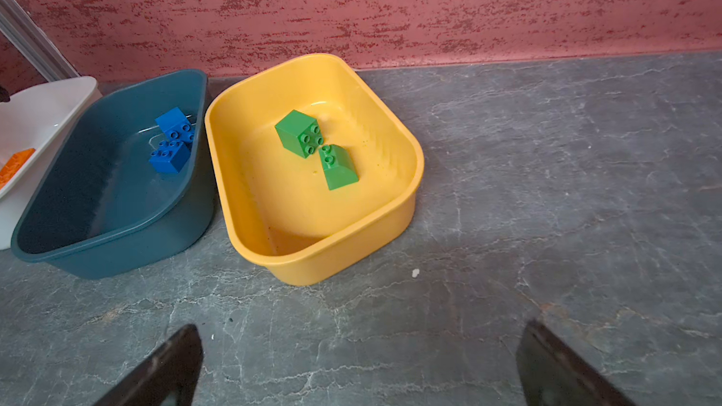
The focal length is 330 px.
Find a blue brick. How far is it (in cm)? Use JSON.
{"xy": [169, 158], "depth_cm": 38.6}
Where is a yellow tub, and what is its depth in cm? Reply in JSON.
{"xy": [301, 230], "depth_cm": 30.8}
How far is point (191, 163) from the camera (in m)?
0.302
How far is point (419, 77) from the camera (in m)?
0.435
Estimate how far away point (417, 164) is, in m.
0.252
